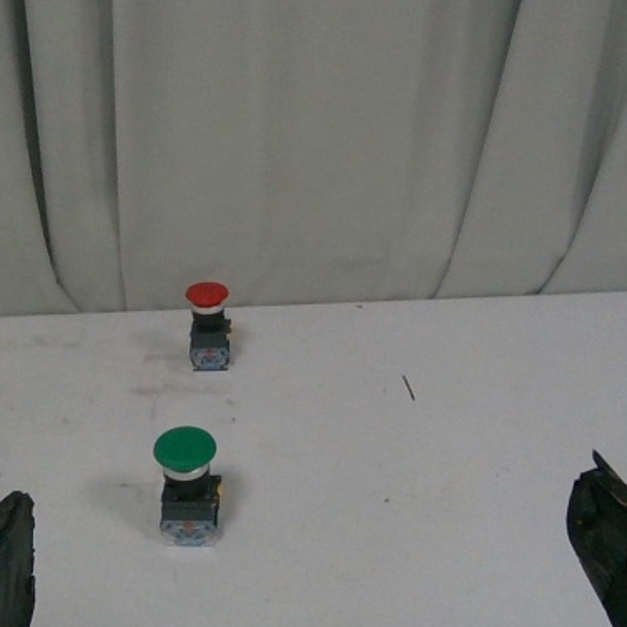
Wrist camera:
Is the gripper currently to the right of the round cap at column 183, row 449, so that it must move left? yes
Along the approach axis only, how far from the fingertips to the round cap at column 183, row 449? Round it. Answer in a sentence. Along the tool axis, the round cap at column 183, row 449 sits beyond the tool tip by 24 centimetres.
